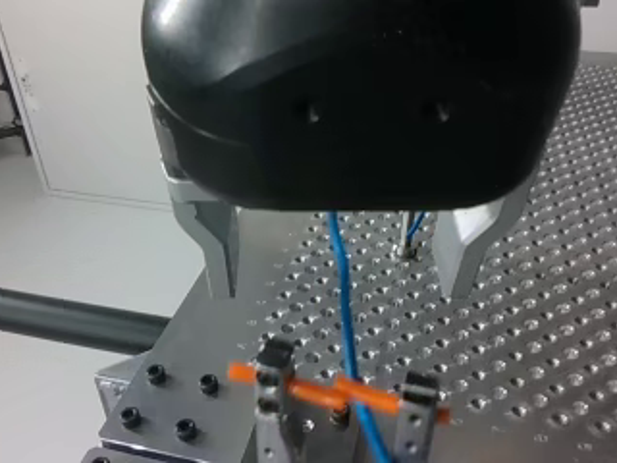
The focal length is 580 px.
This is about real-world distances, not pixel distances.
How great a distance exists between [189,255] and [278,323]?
1.252 meters

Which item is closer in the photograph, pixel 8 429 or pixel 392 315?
pixel 392 315

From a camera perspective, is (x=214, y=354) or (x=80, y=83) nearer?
(x=214, y=354)

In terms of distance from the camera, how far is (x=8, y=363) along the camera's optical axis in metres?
1.276

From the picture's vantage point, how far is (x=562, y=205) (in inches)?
18.64

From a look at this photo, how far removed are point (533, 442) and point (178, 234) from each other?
144.7 centimetres

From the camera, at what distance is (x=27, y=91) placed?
1.618 metres

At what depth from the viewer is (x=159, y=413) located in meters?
0.298

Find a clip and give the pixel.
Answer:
(332, 392)

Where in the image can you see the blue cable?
(348, 338)

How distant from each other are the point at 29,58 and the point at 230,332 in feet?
4.872

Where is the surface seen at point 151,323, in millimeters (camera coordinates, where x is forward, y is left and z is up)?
(397, 107, -63)

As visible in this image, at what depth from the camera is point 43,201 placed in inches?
70.67

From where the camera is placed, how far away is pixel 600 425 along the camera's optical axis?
298mm

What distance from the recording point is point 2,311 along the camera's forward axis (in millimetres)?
408

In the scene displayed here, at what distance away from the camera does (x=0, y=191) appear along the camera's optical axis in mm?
1839

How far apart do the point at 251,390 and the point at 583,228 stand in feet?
0.932

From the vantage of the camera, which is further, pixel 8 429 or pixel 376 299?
pixel 8 429

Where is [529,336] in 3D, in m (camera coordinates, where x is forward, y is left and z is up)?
(0.348, -0.130, -0.062)
